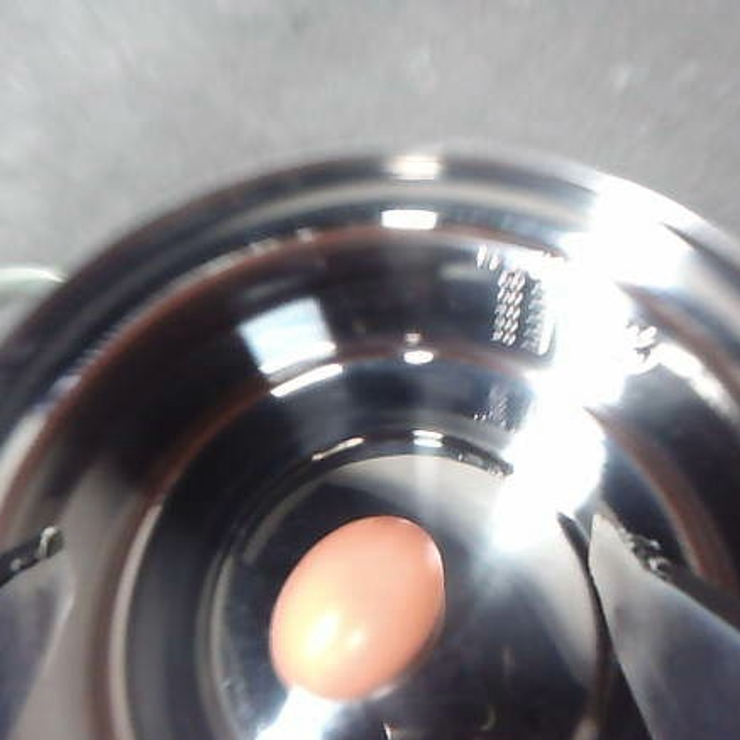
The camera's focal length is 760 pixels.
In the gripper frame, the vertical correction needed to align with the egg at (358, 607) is 54 mm down.
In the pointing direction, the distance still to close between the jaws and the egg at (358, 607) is 58 mm.
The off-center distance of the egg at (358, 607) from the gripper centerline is 6 mm right.
